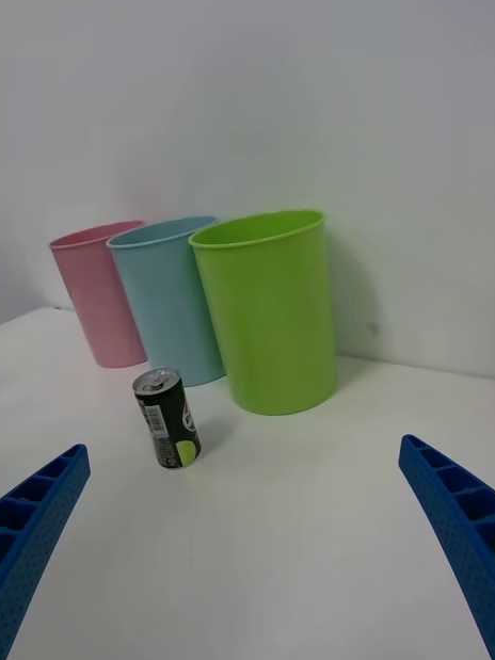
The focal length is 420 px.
distance from camera to point (146, 551) (centimeters):
37.4
point (248, 504) z distance from camera (centimeters):
40.5
measured distance point (228, 638) to point (467, 400) (centimeters):
35.9
distant one of point (228, 638), point (483, 321):
point (483, 321)
sensor-to-point (99, 464) distance (centimeters):
49.8
point (467, 400) distance from lens (centimeters):
48.8
